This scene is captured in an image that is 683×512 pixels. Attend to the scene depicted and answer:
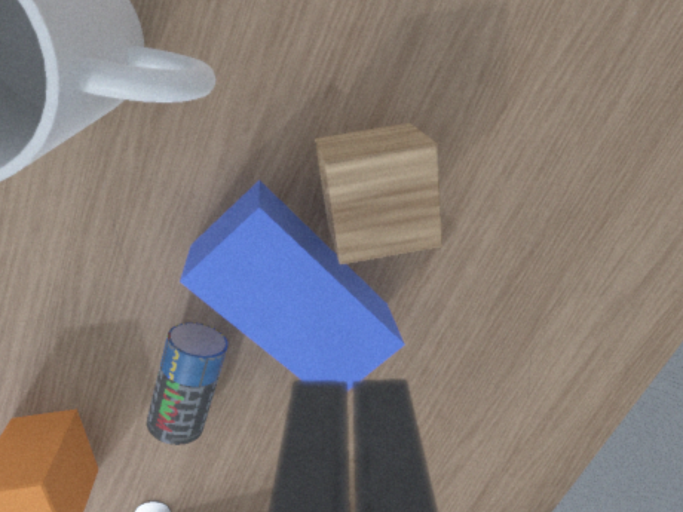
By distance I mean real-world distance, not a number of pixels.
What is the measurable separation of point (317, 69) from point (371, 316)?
0.407 ft

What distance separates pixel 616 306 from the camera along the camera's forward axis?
0.341 m

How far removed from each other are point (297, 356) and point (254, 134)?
0.375 ft

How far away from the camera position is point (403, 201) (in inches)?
9.41

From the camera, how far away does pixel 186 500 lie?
36.1 cm

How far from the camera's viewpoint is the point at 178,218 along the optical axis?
0.279 meters

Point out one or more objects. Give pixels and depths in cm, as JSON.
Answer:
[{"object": "block", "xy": [290, 291], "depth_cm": 25.7}, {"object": "battery", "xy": [186, 382], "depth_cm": 28.2}, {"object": "cube", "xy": [380, 192], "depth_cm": 23.6}]

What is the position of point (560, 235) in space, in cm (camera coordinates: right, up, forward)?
(12.8, 1.2, 31.4)

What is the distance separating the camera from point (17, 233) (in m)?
0.271

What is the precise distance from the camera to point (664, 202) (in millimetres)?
315

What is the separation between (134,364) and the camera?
1.022ft

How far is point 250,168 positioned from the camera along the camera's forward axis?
0.896ft

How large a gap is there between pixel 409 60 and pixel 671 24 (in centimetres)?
13.5

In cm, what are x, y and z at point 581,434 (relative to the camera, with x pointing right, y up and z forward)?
(17.1, -12.7, 38.4)
